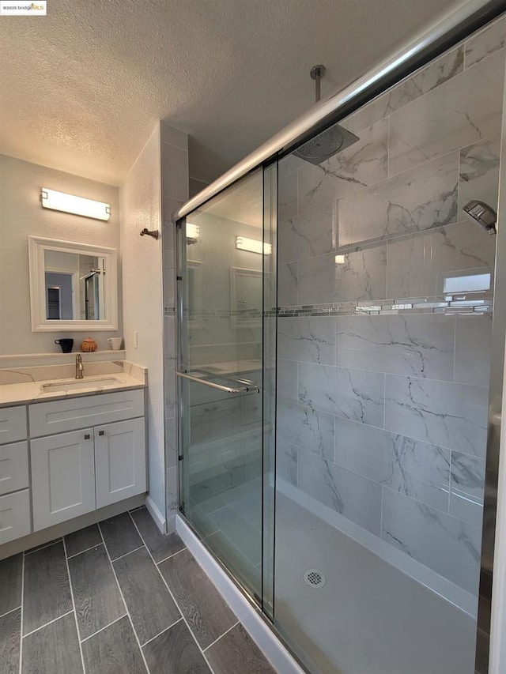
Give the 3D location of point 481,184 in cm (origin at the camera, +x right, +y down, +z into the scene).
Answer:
(93, -62, 114)

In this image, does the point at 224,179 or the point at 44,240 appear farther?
the point at 44,240

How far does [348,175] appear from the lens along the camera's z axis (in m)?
1.62

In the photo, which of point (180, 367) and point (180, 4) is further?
point (180, 367)

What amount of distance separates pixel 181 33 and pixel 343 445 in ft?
7.08

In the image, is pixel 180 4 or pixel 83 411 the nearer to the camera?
pixel 180 4

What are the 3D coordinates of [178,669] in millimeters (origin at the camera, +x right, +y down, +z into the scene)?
(-281, 1254, 1059)

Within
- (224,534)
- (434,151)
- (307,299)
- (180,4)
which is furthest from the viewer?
(307,299)

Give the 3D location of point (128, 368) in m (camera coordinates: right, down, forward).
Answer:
(-1.01, 0.26, 2.28)

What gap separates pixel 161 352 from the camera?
1753mm

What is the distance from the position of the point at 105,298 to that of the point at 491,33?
2605 mm

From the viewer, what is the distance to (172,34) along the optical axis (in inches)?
44.9

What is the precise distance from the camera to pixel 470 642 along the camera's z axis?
112 cm

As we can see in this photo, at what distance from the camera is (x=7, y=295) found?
1.95 m

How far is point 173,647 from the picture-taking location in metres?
1.13

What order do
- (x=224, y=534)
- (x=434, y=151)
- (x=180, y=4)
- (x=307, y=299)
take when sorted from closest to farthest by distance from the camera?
(x=180, y=4)
(x=434, y=151)
(x=224, y=534)
(x=307, y=299)

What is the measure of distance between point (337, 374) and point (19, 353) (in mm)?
2204

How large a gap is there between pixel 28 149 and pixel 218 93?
4.52ft

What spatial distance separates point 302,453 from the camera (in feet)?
6.53

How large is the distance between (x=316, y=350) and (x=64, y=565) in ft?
6.14

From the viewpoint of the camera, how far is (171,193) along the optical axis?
1.73 m

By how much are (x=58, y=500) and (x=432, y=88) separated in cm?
287

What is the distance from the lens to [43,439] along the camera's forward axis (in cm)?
160
